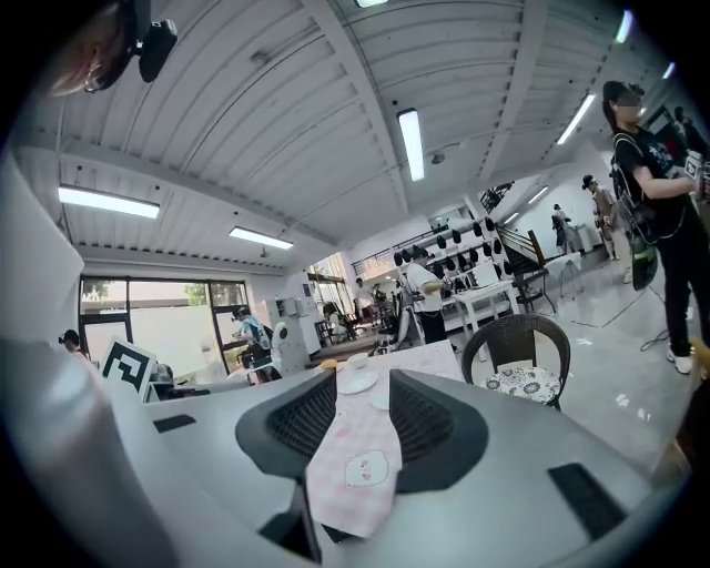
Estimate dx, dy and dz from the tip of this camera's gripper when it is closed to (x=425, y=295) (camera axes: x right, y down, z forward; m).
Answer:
(0.780, 0.034, 1.773)

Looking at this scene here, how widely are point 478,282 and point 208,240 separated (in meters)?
4.321

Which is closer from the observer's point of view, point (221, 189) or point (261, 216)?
point (221, 189)

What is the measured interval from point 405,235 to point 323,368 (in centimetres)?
471.7

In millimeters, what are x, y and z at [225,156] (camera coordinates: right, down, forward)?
(-1464, -1443, 1263)

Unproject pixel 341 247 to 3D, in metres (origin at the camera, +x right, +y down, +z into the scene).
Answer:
(-0.483, -1.078, 4.400)

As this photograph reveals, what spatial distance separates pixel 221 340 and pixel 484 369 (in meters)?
4.522

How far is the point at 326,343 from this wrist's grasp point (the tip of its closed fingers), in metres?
5.146

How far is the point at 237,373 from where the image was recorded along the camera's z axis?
157.2 centimetres

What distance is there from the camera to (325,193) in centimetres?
254.0

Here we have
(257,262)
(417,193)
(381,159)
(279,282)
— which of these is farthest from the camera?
(279,282)

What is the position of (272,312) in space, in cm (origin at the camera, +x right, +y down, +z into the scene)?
(-201.7, 56.1, 362.3)

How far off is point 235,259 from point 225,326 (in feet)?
5.088

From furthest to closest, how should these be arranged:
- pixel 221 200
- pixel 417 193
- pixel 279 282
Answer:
pixel 279 282 → pixel 417 193 → pixel 221 200

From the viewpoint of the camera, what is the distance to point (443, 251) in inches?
117.42

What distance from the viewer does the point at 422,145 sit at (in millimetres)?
1598

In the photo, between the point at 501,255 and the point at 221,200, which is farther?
the point at 501,255

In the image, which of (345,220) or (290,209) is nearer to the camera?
(290,209)

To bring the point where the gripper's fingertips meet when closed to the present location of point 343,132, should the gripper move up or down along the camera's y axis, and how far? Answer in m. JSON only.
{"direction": "up", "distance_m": 1.881}

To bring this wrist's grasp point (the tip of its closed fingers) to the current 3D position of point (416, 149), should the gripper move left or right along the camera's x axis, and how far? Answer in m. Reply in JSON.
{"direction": "right", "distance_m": 0.709}

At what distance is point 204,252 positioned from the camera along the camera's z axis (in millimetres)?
2615

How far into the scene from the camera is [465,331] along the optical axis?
2.280m

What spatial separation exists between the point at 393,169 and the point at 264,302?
367.5 cm

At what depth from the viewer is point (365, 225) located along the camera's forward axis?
161.59 inches

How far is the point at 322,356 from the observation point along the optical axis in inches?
161.61

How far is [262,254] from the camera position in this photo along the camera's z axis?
295.7 centimetres

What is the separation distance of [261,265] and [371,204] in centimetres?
321.0
